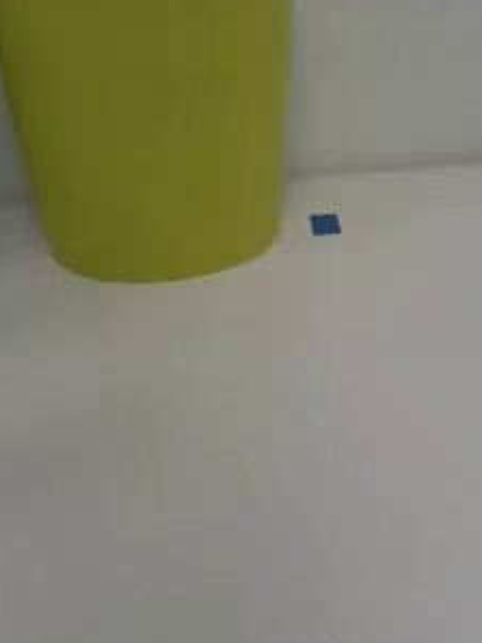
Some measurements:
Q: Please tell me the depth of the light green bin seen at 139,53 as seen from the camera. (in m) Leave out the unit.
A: 0.458
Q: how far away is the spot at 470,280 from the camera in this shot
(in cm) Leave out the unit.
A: 50.4
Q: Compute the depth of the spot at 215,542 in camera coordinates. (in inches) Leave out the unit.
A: 12.4
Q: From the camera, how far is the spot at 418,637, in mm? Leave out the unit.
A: 270
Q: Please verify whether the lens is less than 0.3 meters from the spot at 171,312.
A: nope
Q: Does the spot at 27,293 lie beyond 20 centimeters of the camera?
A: yep
